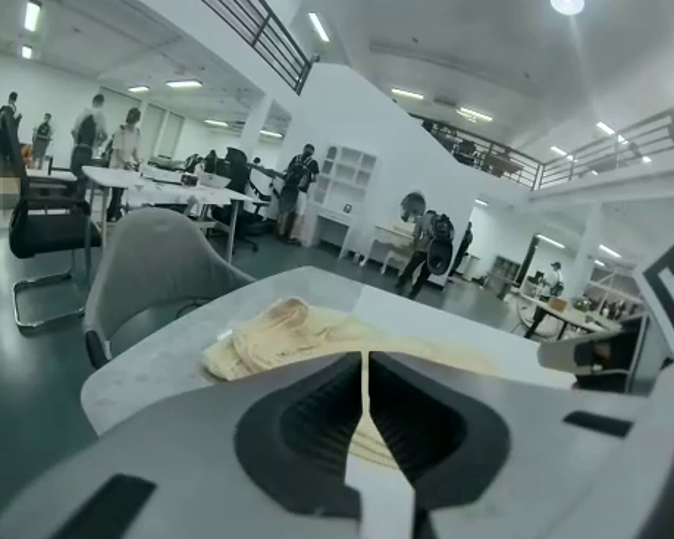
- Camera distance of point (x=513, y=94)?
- 4.05 meters.
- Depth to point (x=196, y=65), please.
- 2.67 meters.
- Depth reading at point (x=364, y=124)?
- 3.56 meters.
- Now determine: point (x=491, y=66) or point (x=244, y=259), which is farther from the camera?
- Point (x=491, y=66).
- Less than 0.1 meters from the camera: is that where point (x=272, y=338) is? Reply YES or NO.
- NO.
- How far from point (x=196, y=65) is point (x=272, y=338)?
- 5.01 meters.
